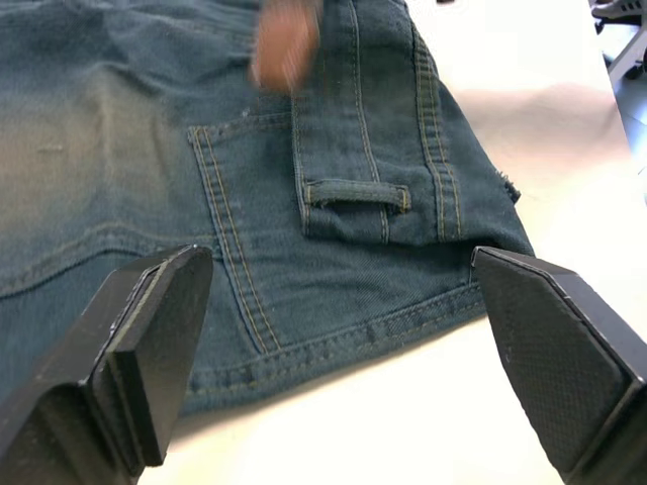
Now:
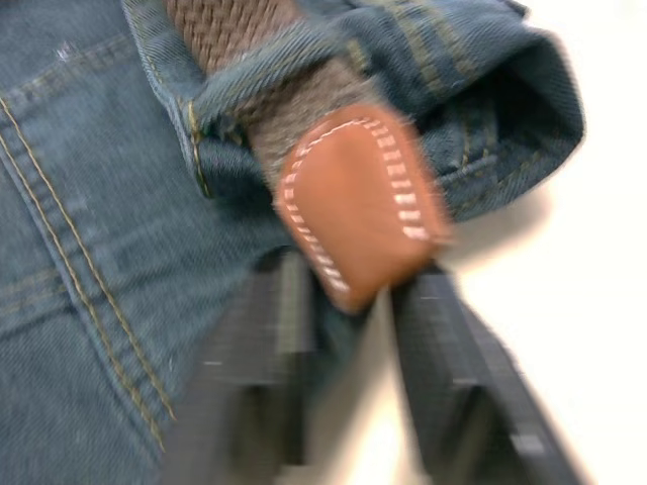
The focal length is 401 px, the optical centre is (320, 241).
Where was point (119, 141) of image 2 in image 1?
[268, 177]
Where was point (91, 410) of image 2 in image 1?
[218, 318]
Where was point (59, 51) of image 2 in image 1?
[244, 112]
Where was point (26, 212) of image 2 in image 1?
[205, 198]
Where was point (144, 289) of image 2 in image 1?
[264, 264]
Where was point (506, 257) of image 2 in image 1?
[473, 321]
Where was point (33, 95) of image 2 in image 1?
[223, 133]
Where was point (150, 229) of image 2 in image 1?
[275, 233]
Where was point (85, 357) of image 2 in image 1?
[221, 289]
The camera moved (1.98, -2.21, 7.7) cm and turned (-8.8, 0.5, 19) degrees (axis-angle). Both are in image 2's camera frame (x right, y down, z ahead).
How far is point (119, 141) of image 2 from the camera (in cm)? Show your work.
Match in image 1: (268, 177)
Lens distortion: small
Corrected for the turn = (268, 177) rotated by (8.8, -0.5, -19) degrees = (234, 135)
Disparity in x = 234 − 119 = 115 px
Pixels from centre = 234 − 320 = -86 px
Depth = (focal length × move right − pixels from centre × move ahead) ÷ disparity = (401 × 1.98 − (-86) × 7.7) ÷ 115 = (793.98 − (-662.2)) ÷ 115 = 1456.18 ÷ 115 = 12.7 cm
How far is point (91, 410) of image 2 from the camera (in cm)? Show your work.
Match in image 1: (218, 318)
Lens distortion: small
Corrected for the turn = (218, 318) rotated by (8.8, -0.5, -19) degrees = (237, 285)
Disparity in x = 237 − 91 = 146 px
Pixels from centre = 237 − 320 = -83 px
Depth = (focal length × move right − pixels from centre × move ahead) ÷ disparity = (401 × 1.98 − (-83) × 7.7) ÷ 146 = (793.98 − (-639.1)) ÷ 146 = 1433.08 ÷ 146 = 9.8 cm
